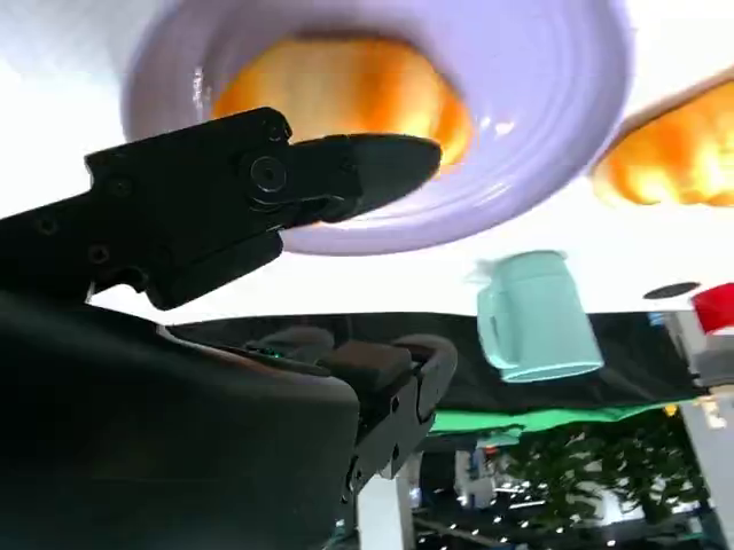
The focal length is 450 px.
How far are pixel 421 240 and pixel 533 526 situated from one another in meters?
4.999

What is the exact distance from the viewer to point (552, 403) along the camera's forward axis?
79.9 centimetres

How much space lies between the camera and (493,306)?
1.184ft

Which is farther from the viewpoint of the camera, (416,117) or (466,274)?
(466,274)

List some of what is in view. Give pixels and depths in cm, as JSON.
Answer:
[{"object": "bread", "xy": [334, 80], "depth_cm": 14.5}, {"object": "plate", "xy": [539, 127], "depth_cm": 21.1}]

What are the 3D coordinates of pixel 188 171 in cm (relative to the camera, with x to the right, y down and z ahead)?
(-2.9, -1.8, 7.4)

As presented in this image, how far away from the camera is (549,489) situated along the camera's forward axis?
12.011 ft

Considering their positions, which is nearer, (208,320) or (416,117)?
(416,117)

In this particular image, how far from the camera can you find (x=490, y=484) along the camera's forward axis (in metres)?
4.523

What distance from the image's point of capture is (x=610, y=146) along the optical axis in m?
0.232

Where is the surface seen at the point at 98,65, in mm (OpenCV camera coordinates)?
(-100, -80, 166)

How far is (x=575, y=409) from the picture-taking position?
0.806 metres

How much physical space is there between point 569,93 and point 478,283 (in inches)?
9.62

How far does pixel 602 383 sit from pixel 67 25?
900mm

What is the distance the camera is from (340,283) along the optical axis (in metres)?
0.389

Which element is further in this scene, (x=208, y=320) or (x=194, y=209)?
(x=208, y=320)

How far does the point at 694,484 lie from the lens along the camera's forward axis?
324.0cm

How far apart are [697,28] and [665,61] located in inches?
0.61
